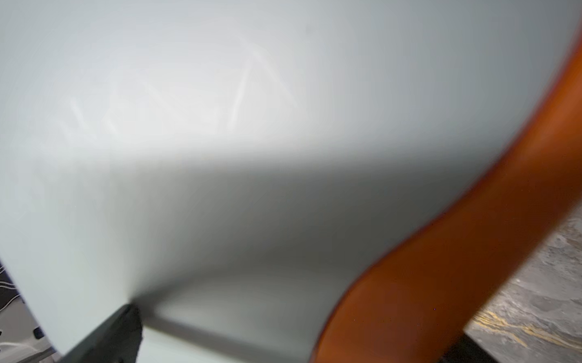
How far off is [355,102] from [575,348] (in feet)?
0.914

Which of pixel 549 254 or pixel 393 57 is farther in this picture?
pixel 549 254

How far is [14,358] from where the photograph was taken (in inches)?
12.39

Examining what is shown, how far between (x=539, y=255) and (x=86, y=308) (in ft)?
0.923

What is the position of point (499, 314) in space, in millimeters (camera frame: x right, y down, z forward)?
(163, 97, 228)

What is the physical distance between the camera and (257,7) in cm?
4.1

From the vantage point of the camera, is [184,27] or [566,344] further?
[566,344]

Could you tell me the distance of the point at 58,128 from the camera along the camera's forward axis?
0.197 feet

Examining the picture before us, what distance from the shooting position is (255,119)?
49 millimetres

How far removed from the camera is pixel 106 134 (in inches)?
2.24

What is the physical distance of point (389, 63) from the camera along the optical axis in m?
0.042

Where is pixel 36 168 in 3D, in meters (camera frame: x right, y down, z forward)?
(-0.067, -0.003, 0.069)

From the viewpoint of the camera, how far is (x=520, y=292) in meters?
0.220

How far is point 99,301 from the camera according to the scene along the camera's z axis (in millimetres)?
102

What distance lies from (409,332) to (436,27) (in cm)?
6.5

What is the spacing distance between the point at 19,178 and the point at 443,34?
0.106m

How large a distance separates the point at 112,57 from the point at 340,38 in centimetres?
4.2

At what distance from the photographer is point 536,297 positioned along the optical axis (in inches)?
8.49

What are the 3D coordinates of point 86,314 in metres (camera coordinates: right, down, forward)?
(-0.083, 0.050, 0.110)

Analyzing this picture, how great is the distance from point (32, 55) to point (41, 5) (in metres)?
0.010
